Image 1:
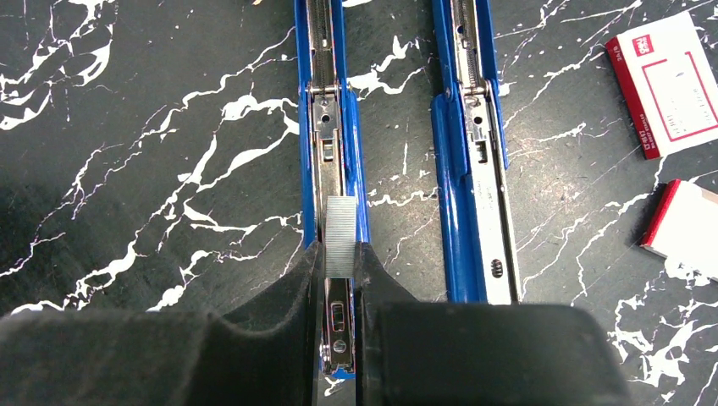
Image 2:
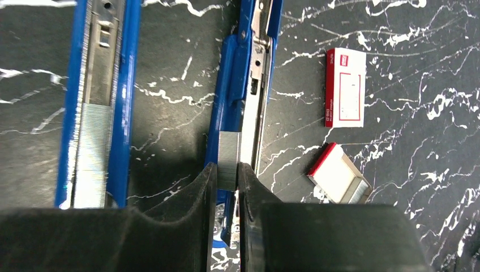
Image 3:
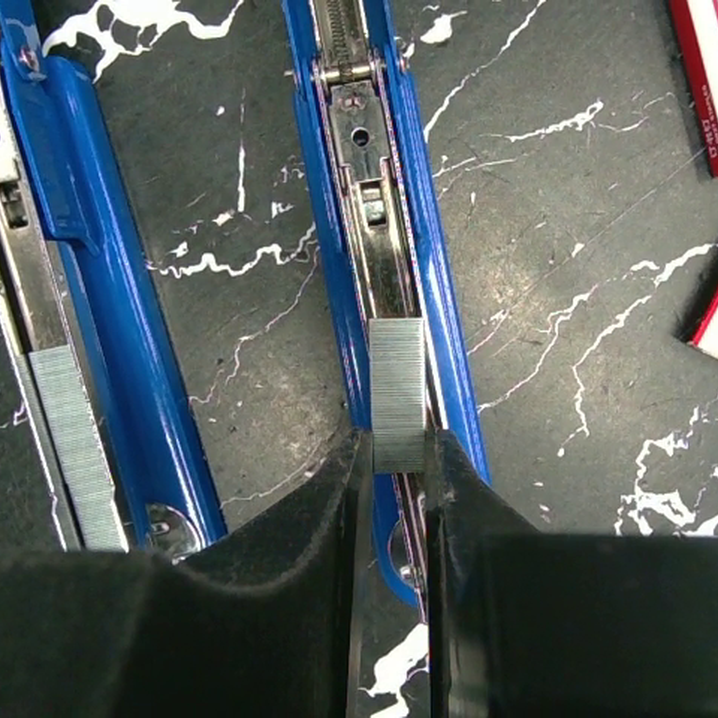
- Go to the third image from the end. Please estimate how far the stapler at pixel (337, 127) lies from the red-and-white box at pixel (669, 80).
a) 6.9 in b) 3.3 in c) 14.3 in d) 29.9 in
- a
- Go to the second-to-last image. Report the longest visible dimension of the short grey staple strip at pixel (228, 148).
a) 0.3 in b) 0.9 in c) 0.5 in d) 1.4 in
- d
